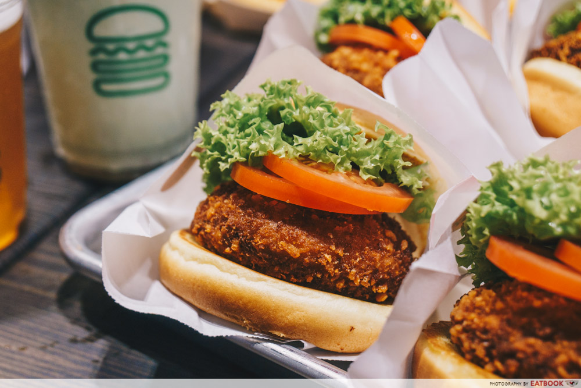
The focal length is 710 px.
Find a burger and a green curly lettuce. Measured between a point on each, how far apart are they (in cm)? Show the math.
Burger: at (301, 217), depth ≈ 30.9 cm
Green curly lettuce: at (302, 139), depth ≈ 30.2 cm
Difference across the image ≈ 3.3 cm
Depth difference = 30.9 - 30.2 = 0.7 cm
Total distance = √(difference across the image² + depth difference²) = √(3.3² + 0.7²) = 3.4 cm
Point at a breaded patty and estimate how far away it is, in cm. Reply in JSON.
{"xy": [306, 243], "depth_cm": 30.2}
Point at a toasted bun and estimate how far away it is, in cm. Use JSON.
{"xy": [260, 294], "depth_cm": 29.8}
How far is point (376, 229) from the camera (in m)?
0.316
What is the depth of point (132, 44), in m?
0.399
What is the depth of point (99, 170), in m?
0.451
